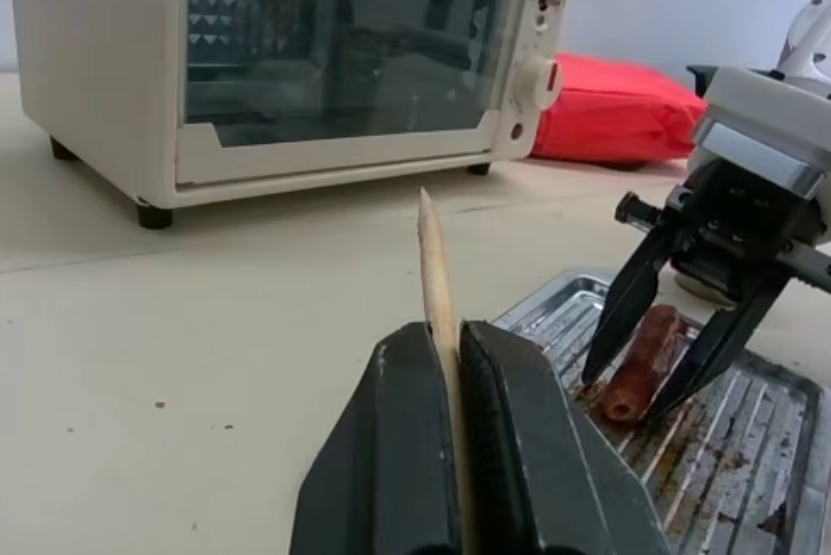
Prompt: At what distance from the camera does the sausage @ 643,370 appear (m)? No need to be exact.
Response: 0.27

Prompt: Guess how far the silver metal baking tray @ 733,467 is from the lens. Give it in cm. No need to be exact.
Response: 25

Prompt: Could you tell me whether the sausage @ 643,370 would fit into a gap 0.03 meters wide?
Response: yes

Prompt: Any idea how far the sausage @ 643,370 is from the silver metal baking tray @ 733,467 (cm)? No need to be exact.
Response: 5

